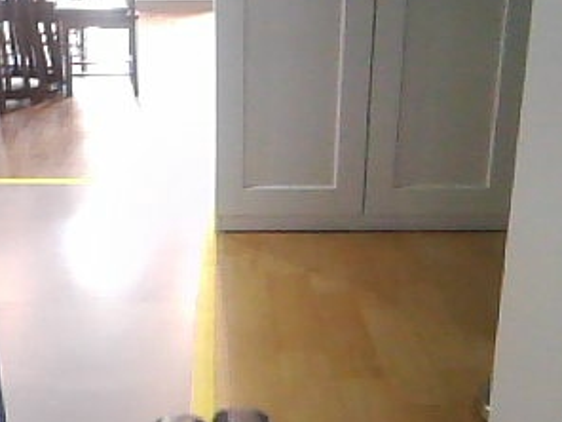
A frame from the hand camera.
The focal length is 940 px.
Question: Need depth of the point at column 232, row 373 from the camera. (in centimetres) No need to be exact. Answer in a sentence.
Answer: The point at column 232, row 373 has a depth from the camera of 208 cm.

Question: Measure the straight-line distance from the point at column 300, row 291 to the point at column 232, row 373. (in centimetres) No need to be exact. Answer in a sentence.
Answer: The segment joining the point at column 300, row 291 and the point at column 232, row 373 has a length of 49 cm.

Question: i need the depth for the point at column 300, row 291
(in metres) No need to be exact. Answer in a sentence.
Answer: Relative to the camera, the point at column 300, row 291 sits at a depth of 2.52 m.

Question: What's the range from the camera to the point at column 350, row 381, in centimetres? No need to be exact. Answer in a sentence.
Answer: From where the picture was taken, the point at column 350, row 381 is about 206 cm away.

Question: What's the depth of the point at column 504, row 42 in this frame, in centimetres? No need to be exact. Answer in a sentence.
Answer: Seen from the camera, the point at column 504, row 42 lies at a depth of 291 cm.

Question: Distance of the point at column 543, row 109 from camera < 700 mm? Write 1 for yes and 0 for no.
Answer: 0

